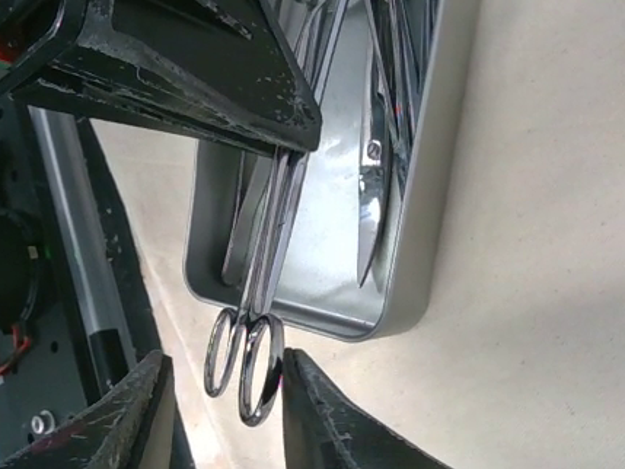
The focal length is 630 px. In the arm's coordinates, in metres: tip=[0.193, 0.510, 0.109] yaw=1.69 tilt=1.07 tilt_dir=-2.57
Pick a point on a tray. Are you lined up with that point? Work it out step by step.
Tray: pixel (322, 303)
Spot straight below the gripper: (386, 343)
Offset right in the image ≈ -0.026 m
Offset up in the image ≈ 0.013 m
Image right, in the arm's axes = (cos(yaw), sin(yaw)) = (cos(1.69), sin(1.69)) = (-0.119, 0.993)
Image up, in the arm's axes = (-sin(yaw), cos(yaw)) = (-0.993, -0.119)
Move = offset right · image right + offset up · image up = -0.026 · (-0.119, 0.993) + 0.013 · (-0.993, -0.119) = (-0.010, -0.027) m
Target = tip + move = (0.193, 0.510) + (-0.010, -0.027) = (0.183, 0.483) m
Length of the move = √((-0.010)² + (-0.027)²) = 0.029 m
Lined up (within 0.02 m)? 0.029 ≥ 0.02, so no
